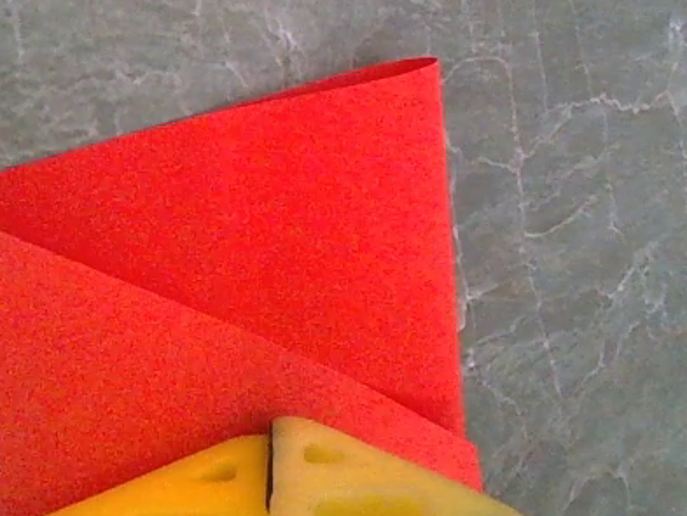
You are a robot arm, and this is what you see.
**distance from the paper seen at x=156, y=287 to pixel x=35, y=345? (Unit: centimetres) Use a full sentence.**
The 3D distance between the paper seen at x=156, y=287 and pixel x=35, y=345 comes to 1.5 cm.

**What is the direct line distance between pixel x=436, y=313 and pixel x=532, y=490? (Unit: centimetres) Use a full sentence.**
Going straight from pixel x=436, y=313 to pixel x=532, y=490 covers 5.5 cm.

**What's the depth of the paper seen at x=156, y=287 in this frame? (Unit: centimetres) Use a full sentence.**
The estimated depth of the paper seen at x=156, y=287 from the camera is 7.7 cm.

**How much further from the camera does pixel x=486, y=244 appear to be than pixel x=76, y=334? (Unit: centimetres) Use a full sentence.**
The difference in camera distance, pixel x=486, y=244 minus pixel x=76, y=334, is 4.0 cm.

